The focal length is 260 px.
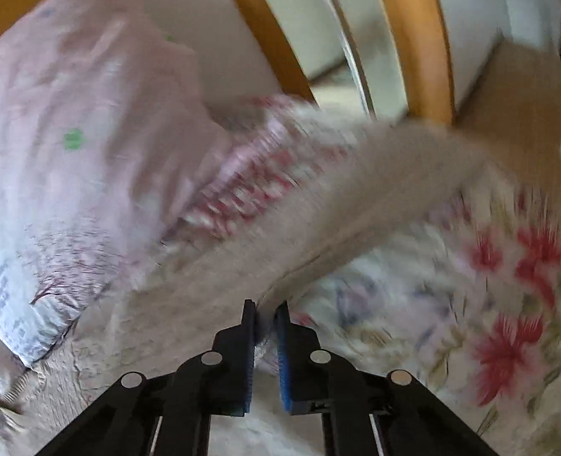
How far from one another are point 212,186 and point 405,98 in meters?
1.21

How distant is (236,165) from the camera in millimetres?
248

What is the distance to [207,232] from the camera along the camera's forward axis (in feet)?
0.71

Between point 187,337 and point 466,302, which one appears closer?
point 466,302

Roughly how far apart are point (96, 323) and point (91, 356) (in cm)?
3.7

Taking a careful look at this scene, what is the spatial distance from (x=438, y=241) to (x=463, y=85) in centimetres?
138.4

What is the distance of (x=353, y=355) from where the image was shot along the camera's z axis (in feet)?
0.37

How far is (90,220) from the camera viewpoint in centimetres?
18.0

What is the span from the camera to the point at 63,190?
16.5 cm

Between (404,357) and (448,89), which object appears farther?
(448,89)

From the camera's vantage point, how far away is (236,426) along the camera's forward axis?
0.11m

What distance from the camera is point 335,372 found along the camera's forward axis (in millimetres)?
69

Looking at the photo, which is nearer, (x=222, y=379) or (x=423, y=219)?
(x=222, y=379)

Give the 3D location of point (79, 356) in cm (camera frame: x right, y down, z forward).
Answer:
(-20.3, 12.9, 18.2)

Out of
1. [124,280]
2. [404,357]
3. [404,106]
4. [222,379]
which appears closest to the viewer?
[222,379]

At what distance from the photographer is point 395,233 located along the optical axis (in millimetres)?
146

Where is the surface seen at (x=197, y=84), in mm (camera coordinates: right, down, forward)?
(-89, -162, 250)

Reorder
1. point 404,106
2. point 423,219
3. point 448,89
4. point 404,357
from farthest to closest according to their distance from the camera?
point 404,106
point 448,89
point 423,219
point 404,357

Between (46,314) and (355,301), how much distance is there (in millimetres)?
300

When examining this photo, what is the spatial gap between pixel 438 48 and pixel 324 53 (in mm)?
1140

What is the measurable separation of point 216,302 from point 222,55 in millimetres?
363

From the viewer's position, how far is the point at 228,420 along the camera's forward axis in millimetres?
112

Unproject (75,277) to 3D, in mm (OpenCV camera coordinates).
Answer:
(-194, 44, 189)
